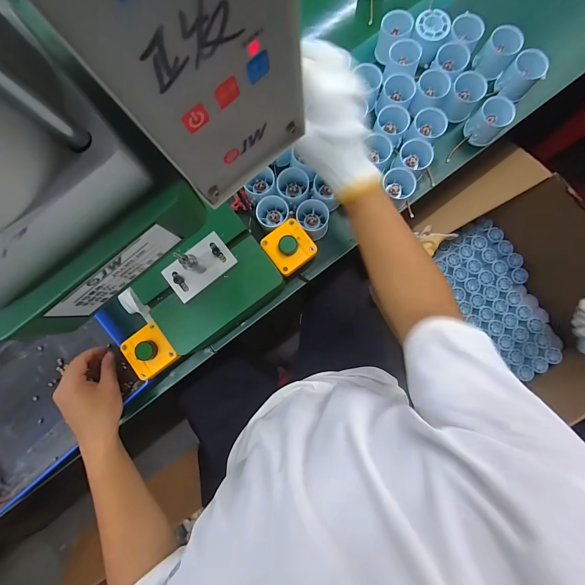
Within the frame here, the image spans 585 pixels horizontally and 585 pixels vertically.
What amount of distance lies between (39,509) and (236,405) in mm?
1250

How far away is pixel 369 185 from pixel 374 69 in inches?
10.53

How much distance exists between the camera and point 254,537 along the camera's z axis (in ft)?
0.785

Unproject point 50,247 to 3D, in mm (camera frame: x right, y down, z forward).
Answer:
(-116, -21, 141)

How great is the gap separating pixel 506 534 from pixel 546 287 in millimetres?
1197

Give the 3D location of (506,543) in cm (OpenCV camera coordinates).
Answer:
(11.1, 13.0, 15.2)

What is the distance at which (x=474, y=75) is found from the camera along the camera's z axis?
476mm

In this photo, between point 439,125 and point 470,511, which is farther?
point 439,125

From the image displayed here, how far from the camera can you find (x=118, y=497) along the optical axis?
1.335ft

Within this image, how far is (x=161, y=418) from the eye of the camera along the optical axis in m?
1.271

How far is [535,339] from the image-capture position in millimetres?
1052

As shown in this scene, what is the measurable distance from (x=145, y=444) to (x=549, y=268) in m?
1.663

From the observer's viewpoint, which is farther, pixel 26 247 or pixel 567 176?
pixel 567 176

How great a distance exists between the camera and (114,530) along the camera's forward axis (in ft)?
1.299

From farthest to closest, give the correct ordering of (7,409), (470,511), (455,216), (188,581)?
(455,216), (7,409), (188,581), (470,511)

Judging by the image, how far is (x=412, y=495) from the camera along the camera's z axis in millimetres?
196

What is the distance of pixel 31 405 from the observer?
1.611 feet

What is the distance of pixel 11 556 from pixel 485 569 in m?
1.847

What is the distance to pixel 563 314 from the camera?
1.029 meters

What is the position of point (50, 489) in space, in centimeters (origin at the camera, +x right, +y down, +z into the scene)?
(-101.3, 82.4, 122.9)

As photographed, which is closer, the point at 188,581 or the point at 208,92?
the point at 208,92

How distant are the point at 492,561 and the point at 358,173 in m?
0.355

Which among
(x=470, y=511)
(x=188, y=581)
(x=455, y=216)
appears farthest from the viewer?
(x=455, y=216)
